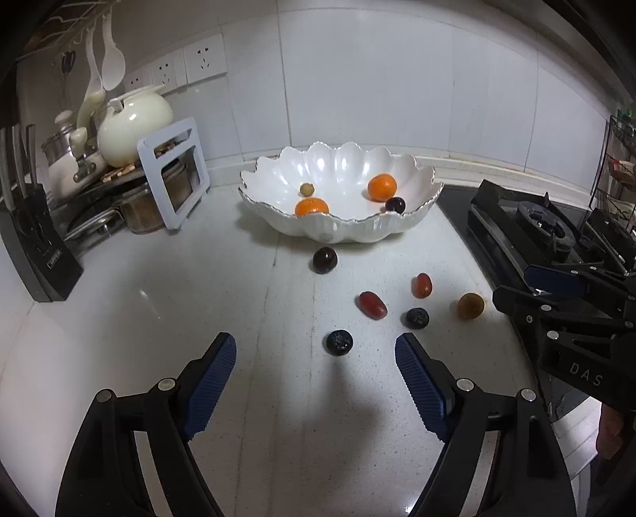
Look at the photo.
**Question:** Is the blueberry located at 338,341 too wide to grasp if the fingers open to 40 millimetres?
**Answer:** No

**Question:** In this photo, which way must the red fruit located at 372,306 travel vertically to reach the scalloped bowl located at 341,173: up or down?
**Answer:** Up

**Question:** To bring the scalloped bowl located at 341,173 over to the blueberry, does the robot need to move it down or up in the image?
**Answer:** Down

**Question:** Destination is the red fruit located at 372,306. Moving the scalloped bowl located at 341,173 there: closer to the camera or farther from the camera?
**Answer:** Closer

